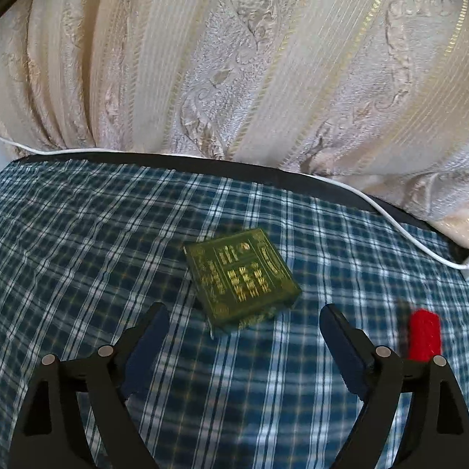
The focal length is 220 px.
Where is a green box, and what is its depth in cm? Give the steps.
Pixel: (241, 276)
Edges: (195, 292), (285, 263)
Size in pixels = √((285 - 195)² + (292 - 263)²) = 95 px
Real size ≈ 6.6 cm
Depth = focal length · real size / size in pixels = 220 · 6.6 / 95 = 15.3 cm
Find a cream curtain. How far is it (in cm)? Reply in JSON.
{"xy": [242, 79], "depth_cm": 20.2}
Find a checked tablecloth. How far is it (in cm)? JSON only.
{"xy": [98, 253], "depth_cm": 17.6}
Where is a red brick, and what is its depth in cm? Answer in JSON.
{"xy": [424, 334], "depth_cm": 14.2}
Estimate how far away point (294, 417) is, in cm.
11.6
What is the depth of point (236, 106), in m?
0.23
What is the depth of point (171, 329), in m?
0.15
